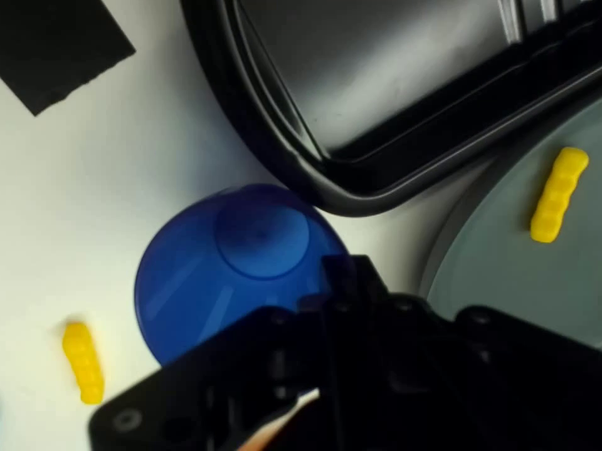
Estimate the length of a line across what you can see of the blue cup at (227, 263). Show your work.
Real span ≈ 7.2 cm
Edge pixels: (134, 302), (327, 222)
Apparent span = √((327 - 134)² + (302 - 222)²) = 209 px
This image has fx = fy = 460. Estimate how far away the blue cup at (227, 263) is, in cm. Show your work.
Distance = focal length × real span / apparent span = 460 × 7.2 / 209 = 15.8 cm
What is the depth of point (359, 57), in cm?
20.2
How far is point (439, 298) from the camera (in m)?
0.279
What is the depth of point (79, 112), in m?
0.194
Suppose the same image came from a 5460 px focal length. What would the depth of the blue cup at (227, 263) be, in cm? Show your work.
Distance = focal length × real span / apparent span = 5460 × 7.2 / 209 = 188.1 cm
